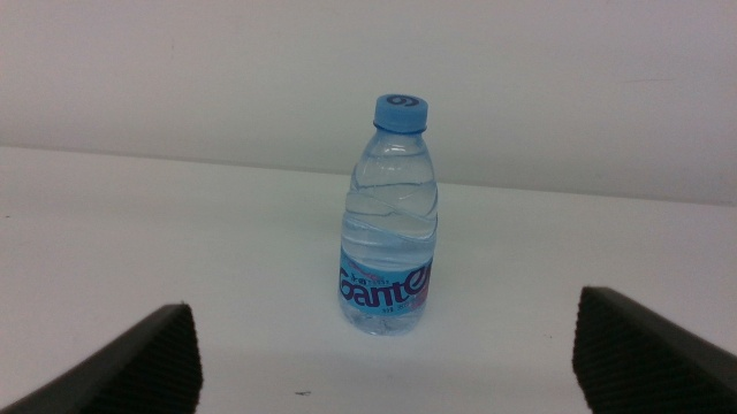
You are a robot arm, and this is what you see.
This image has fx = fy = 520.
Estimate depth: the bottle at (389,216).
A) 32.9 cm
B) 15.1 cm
A) 32.9 cm
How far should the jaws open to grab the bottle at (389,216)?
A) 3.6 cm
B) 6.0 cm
B) 6.0 cm
